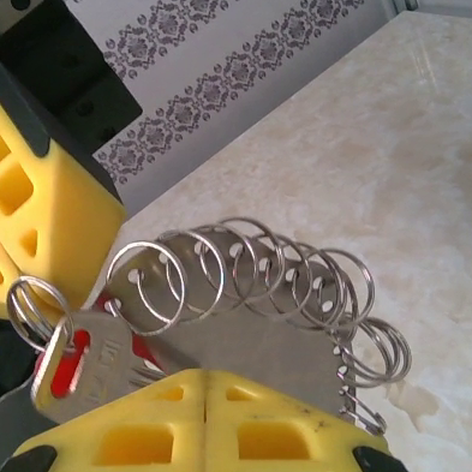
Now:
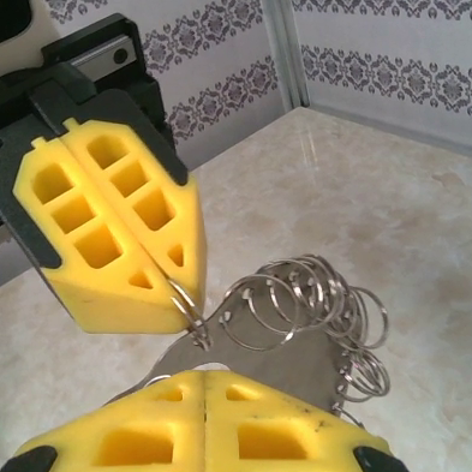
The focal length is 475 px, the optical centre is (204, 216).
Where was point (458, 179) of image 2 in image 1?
out of view
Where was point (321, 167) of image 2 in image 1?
[427, 79]
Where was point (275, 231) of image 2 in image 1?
[370, 160]
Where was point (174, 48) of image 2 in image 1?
out of view
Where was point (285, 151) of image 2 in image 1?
[385, 67]
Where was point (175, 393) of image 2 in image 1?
on the gripper
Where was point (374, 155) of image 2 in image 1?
out of view
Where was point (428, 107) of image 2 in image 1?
out of view
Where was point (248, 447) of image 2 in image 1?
on the gripper
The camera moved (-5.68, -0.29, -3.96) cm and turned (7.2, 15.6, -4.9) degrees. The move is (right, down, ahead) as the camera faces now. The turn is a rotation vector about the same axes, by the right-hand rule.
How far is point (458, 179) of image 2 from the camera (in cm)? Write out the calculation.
Same point in image 1: out of view, so can't triangulate
Estimated depth ≈ 62.0 cm
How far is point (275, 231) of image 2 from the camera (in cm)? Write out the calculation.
Same point in image 1: (370, 160)
Lens distortion: small
Without the rotation = (370, 160) rotated by (-7.2, -15.6, 4.9) degrees = (235, 230)
Shift in x = 235 - 275 = -40 px
Pixels from centre = 235 - 204 = 31 px
Depth = (focal length × move right - pixels from centre × move ahead) / shift = (475 × (-5.68) - 31 × (-3.96)) / (-40) = (-2698 - (-122.76)) / (-40) = -2575.24 / (-40) = 64.4 cm
